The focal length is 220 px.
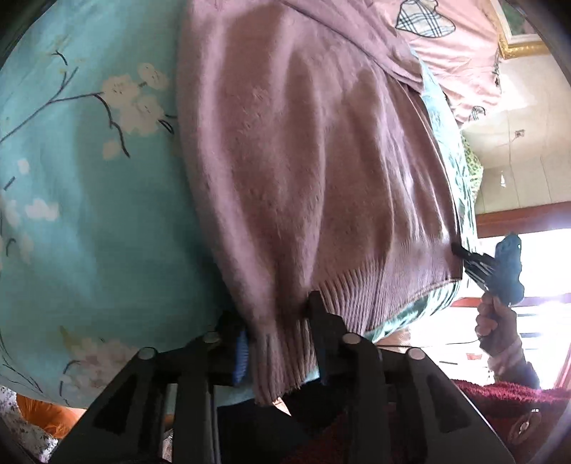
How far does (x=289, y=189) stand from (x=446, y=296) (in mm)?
361

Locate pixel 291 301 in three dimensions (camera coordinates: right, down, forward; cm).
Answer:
(0.5, 3.1, 11.4)

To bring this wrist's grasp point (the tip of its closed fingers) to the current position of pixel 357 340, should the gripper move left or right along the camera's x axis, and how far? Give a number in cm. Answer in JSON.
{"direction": "right", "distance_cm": 2.9}

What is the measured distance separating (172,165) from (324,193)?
0.329 feet

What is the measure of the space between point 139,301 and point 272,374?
0.077m

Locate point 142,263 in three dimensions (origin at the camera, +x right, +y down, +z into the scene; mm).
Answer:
(-66, 10, 90)

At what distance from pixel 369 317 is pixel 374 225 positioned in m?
0.072

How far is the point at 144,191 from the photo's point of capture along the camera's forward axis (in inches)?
3.57

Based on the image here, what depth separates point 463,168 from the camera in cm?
51.5

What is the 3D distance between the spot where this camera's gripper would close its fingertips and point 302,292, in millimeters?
20

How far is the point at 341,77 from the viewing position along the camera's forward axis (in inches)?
7.15

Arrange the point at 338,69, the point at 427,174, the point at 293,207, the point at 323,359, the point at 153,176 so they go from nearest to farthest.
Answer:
1. the point at 323,359
2. the point at 153,176
3. the point at 293,207
4. the point at 338,69
5. the point at 427,174

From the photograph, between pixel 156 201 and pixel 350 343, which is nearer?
pixel 350 343

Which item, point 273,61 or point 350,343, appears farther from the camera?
point 273,61

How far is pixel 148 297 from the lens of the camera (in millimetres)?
90

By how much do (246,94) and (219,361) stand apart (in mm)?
139

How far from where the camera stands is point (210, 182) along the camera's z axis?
96 millimetres

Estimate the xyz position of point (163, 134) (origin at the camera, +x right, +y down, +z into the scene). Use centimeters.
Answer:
(-6.2, -5.7, 9.4)

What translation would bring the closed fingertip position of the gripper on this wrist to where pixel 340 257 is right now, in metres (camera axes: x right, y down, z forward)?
(0.040, -0.025, 0.014)

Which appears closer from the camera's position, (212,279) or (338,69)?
(212,279)

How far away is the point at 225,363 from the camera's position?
68 millimetres

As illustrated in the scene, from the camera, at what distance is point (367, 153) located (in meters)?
0.177

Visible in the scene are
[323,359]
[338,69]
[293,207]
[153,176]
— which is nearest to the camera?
[323,359]

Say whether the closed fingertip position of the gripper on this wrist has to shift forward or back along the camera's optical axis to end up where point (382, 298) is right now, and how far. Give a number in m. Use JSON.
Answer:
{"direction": "forward", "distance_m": 0.033}

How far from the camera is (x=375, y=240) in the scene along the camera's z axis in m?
0.162

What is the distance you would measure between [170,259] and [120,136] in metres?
0.070

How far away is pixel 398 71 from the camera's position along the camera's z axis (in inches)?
10.53
